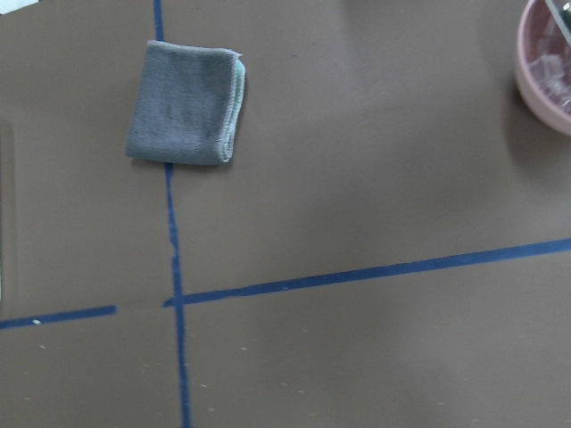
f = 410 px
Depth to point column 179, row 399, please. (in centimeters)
~41.0cm.

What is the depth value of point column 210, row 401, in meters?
~0.403m.

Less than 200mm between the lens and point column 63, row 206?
No.

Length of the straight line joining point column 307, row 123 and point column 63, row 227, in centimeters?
~30.0cm.

